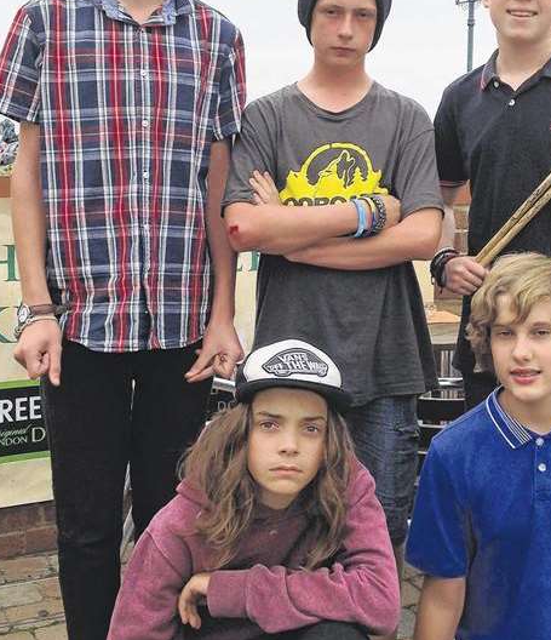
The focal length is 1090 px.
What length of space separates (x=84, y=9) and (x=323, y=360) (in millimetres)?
1082

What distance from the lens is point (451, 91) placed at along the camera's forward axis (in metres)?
3.09

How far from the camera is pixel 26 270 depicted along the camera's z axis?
2.80 m

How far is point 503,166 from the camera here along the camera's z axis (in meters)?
2.85

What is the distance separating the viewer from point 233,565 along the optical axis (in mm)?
2435

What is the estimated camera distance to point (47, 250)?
284 cm

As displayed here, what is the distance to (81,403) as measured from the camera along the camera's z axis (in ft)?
9.24

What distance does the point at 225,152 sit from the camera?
290 cm

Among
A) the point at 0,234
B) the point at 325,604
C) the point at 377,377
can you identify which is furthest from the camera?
the point at 0,234

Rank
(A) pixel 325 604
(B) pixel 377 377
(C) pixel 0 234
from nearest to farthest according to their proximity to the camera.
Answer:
(A) pixel 325 604, (B) pixel 377 377, (C) pixel 0 234

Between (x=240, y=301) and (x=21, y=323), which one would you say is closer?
(x=21, y=323)

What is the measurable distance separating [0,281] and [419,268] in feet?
6.11

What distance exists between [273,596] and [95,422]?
737mm

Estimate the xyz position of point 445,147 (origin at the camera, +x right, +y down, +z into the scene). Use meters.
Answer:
(0.49, -0.50, 3.12)

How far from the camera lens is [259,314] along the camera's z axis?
9.35 feet

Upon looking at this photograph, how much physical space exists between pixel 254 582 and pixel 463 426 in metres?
0.61

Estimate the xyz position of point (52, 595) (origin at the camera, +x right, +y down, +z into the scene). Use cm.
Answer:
(-83, 103, 421)

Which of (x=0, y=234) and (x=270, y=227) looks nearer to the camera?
(x=270, y=227)

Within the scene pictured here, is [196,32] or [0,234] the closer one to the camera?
[196,32]

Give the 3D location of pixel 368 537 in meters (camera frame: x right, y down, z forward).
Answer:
(0.21, 0.49, 2.46)

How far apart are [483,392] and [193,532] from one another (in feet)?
3.23

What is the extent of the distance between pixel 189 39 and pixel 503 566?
152cm

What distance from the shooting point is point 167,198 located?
9.18 ft
